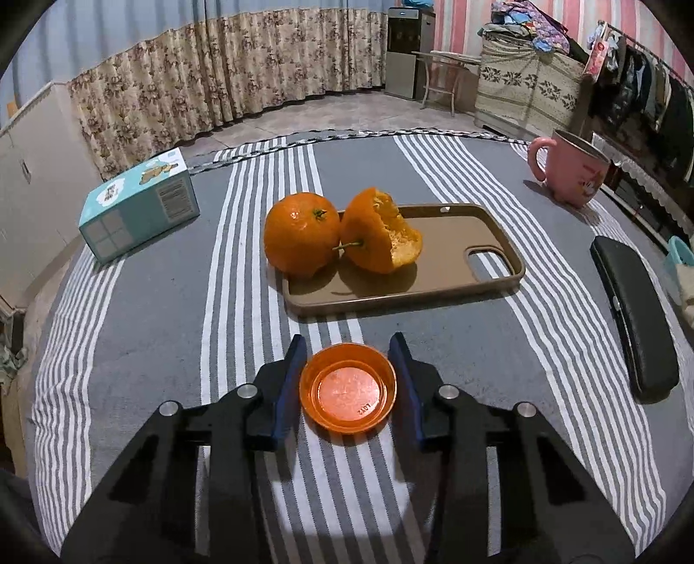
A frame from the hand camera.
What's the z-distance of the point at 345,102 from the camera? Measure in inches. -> 79.8 in, roughly.
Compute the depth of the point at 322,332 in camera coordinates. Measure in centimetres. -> 13.1 cm from the camera.
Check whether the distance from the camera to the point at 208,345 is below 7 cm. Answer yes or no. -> no
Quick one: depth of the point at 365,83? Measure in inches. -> Maybe 87.9 in.
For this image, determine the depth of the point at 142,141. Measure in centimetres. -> 130.8 cm, roughly.
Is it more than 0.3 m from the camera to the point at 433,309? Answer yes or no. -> no
